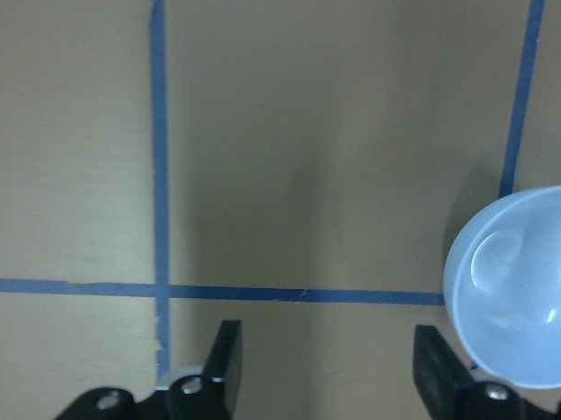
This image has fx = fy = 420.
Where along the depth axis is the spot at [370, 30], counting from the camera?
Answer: 0.278m from the camera.
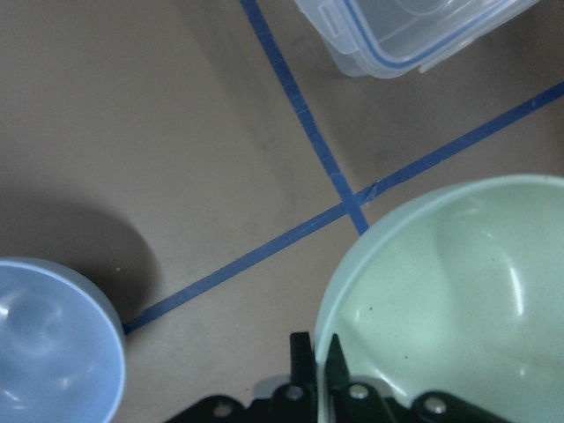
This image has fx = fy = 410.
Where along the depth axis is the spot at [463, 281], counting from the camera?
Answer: 0.186m from the camera.
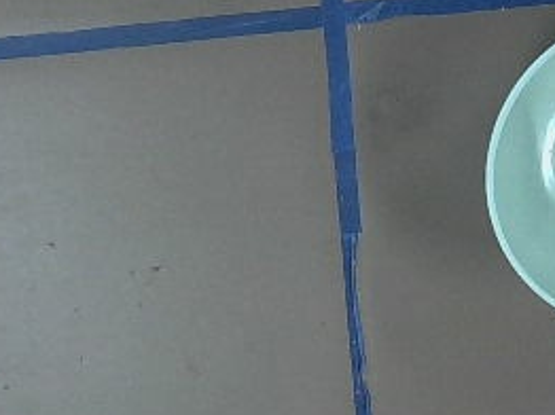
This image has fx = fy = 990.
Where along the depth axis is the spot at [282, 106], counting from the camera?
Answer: 0.452m from the camera.
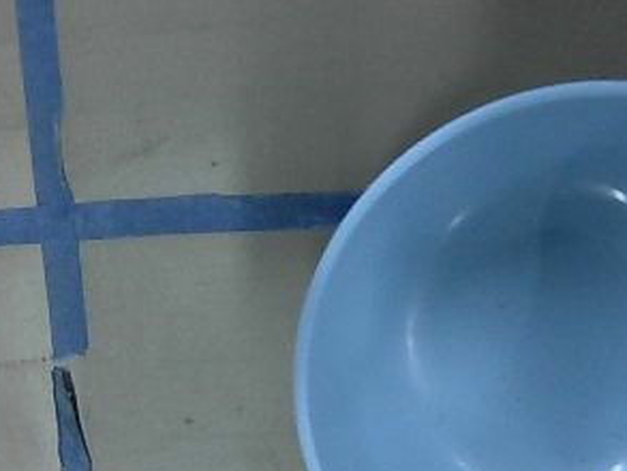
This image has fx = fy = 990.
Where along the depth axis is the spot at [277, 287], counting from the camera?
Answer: 0.277m from the camera.
